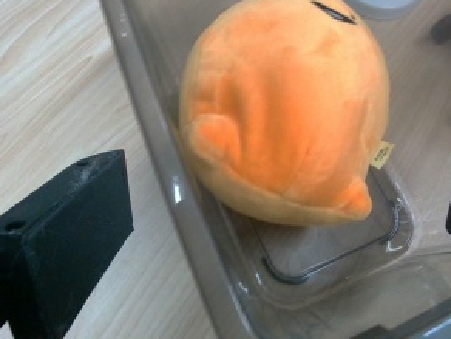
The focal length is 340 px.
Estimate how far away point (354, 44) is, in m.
0.17
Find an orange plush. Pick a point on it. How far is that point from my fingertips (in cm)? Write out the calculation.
Where the fingertips would meet: at (286, 175), depth ≈ 11.4 cm
Orange plush: at (286, 90), depth ≈ 15.6 cm
Forward = object depth - fingertip depth = 15.6 - 11.4 = 4.2 cm
Right of the fingertips ≈ 0.4 cm
Down from the fingertips ≈ -3.7 cm
Straight-line distance = sqrt(forward^2 + right^2 + down^2) = sqrt(4.2^2 + 0.4^2 + (-3.7)^2) = 5.6 cm
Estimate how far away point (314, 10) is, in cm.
17.2
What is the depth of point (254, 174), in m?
0.16
